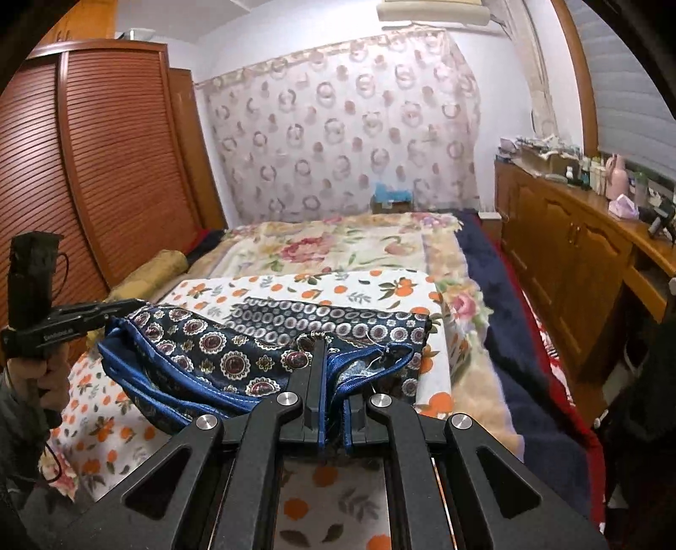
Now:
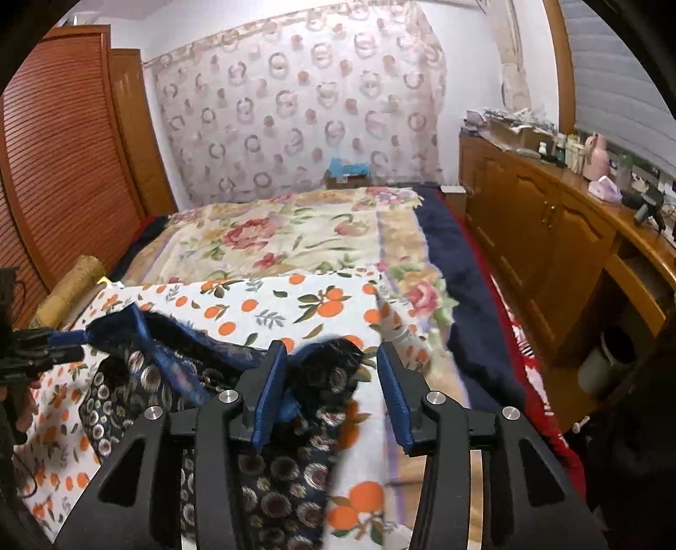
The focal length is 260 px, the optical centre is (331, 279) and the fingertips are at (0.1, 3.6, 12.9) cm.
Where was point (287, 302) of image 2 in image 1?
[370, 287]
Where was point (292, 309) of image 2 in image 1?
[375, 291]
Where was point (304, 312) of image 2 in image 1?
[384, 293]
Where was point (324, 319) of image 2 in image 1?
[400, 297]
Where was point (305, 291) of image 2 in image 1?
[383, 280]
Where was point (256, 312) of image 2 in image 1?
[347, 294]
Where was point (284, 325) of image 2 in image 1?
[370, 301]
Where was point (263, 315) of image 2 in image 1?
[353, 295]
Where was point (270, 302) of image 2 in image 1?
[357, 287]
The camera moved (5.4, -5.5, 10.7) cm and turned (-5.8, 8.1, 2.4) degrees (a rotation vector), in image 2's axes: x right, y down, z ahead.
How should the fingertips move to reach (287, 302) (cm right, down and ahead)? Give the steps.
Match in image 1: (370, 287)
Lens distortion: small
Without the rotation = (370, 287) rotated by (5.8, -8.1, -2.4) degrees = (333, 260)
Shift in x = 333 − 287 = 46 px
Pixels from centre = 333 − 331 = 2 px
Depth = (focal length × move right − pixels from centre × move ahead) ÷ shift = (260 × 5.4 − 2 × 10.7) ÷ 46 = (1404 − 21.4) ÷ 46 = 1382.6 ÷ 46 = 30.1 cm
Right of the camera = (x − centre x) × depth ÷ focal length = (287 − 331) × 30.1 ÷ 260 = -5.1 cm
Down from the camera = (y − centre y) × depth ÷ focal length = (302 − 279) × 30.1 ÷ 260 = 2.7 cm
Offset = (right, down, depth) − fingertips = (-5.1, 2.7, 30.1) − (0.1, 3.6, 12.9) = (-5.2, -0.9, 17.2) cm
Between the fingers? no
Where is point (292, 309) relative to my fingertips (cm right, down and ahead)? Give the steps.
Match in image 1: (375, 291)
Lens distortion: small
Without the rotation = (375, 291) rotated by (5.8, -8.1, -2.4) degrees = (338, 264)
Shift in x = 338 − 292 = 46 px
Pixels from centre = 338 − 331 = 7 px
Depth = (focal length × move right − pixels from centre × move ahead) ÷ shift = (260 × 5.4 − 7 × 10.7) ÷ 46 = (1404 − 74.9) ÷ 46 = 1329.1 ÷ 46 = 28.9 cm
Right of the camera ≈ -4.5 cm
Down from the camera ≈ 3.3 cm
Offset = (right, down, depth) − fingertips = (-4.5, 3.3, 28.9) − (0.1, 3.6, 12.9) = (-4.6, -0.3, 16.0) cm
Between the fingers? no
